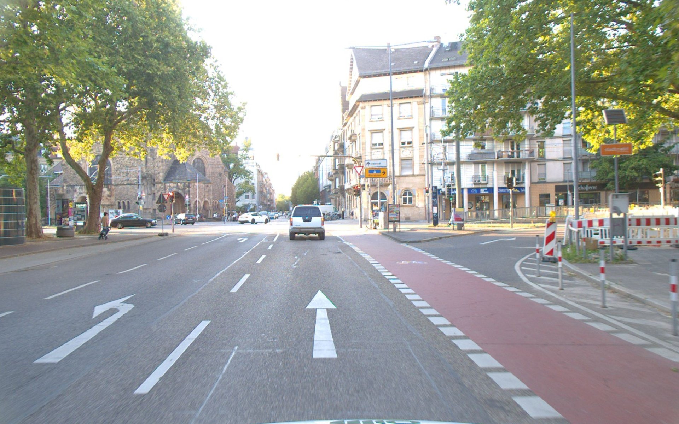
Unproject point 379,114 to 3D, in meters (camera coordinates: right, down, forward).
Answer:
(4.65, -11.93, 75.95)

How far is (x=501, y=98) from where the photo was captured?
32986 mm

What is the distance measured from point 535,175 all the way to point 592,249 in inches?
2354

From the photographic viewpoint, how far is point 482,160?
71.8 metres

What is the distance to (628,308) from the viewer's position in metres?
8.64

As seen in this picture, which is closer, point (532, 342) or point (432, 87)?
point (532, 342)

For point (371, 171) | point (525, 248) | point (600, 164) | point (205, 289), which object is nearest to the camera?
point (205, 289)

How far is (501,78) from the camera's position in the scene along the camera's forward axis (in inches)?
1052

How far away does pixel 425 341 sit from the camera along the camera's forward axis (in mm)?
6637

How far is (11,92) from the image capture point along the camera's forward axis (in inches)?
1047

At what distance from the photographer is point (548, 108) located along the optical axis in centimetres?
2691

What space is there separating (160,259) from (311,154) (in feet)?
91.3

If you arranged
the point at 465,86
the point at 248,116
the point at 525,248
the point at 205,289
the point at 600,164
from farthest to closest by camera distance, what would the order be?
the point at 600,164, the point at 248,116, the point at 465,86, the point at 525,248, the point at 205,289

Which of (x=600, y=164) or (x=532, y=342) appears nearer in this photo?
(x=532, y=342)

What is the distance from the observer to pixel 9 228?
27341 millimetres

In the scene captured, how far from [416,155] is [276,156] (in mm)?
31706

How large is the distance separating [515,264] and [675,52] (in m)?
7.65

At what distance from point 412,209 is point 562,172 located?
19.4 m

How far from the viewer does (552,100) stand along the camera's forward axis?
26.8m

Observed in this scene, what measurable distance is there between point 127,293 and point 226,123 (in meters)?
34.2

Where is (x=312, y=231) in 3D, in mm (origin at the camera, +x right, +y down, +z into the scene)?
(-1768, 1190, 30959)

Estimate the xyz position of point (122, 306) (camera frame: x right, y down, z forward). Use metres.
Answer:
(-3.47, 1.45, 8.88)
